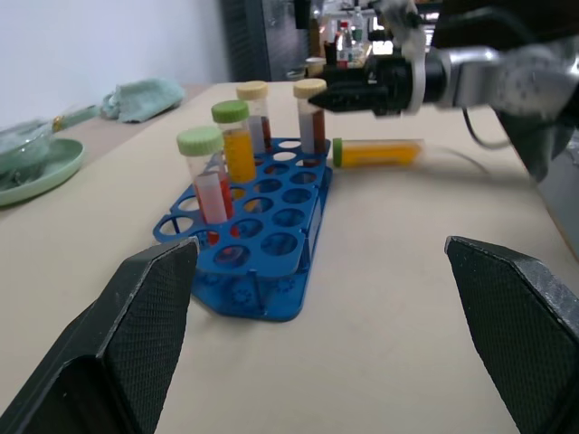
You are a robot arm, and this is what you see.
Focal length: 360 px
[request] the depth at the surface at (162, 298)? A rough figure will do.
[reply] Approximately 8 cm.
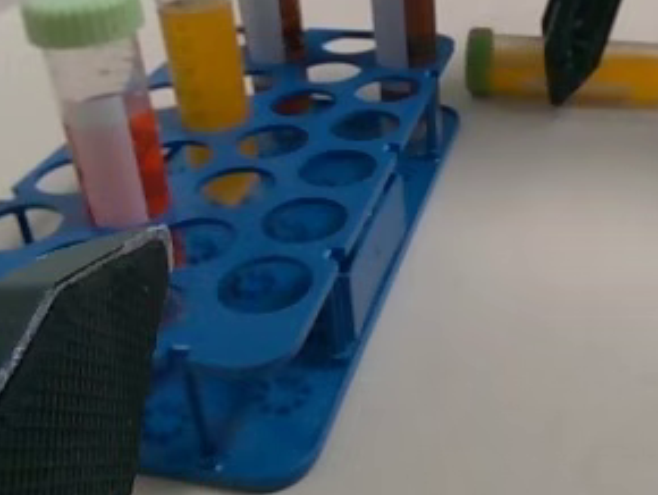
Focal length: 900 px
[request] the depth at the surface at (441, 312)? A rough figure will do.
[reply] Approximately 31 cm.
